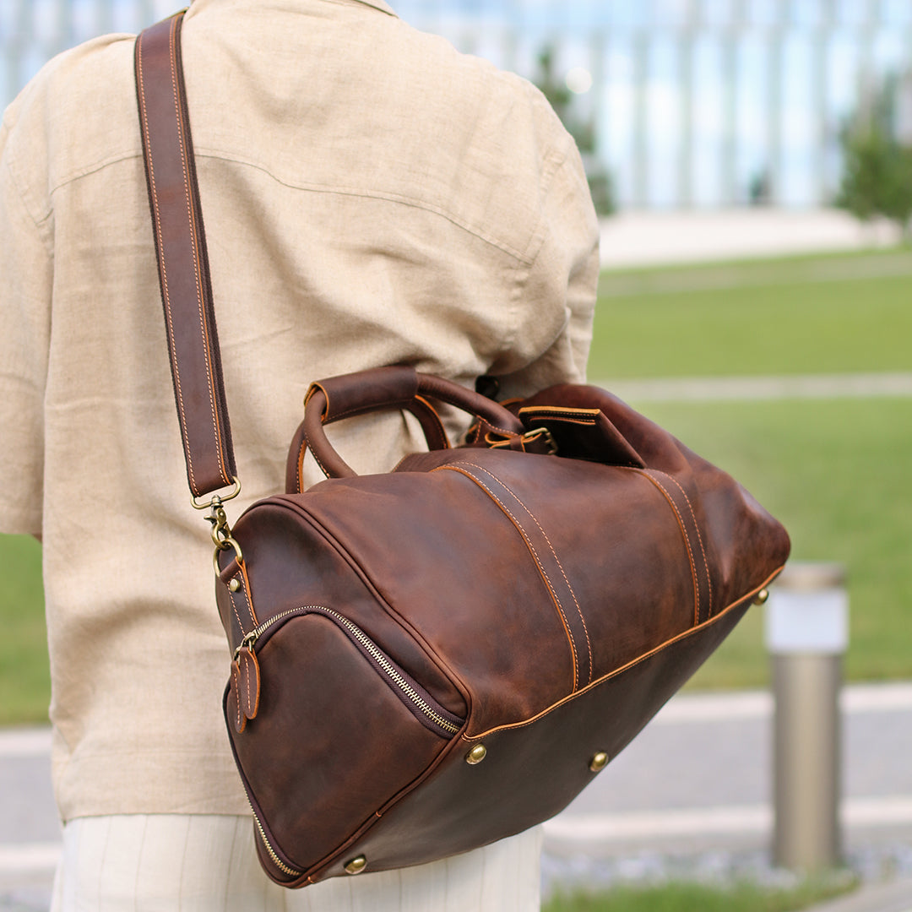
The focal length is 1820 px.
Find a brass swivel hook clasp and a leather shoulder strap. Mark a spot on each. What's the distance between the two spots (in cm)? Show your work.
Brass swivel hook clasp: pixel (220, 524), depth ≈ 137.9 cm
Leather shoulder strap: pixel (183, 257), depth ≈ 142.2 cm
Gap across the image ≈ 21.1 cm
Depth gap = 142.2 − 137.9 = 4.3 cm
Distance = √(gap across the image² + depth gap²) = √(21.1² + 4.3²) = 21.5 cm
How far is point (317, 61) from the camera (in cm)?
147.9
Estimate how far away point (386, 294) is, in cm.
148.8
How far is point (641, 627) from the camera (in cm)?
142.3
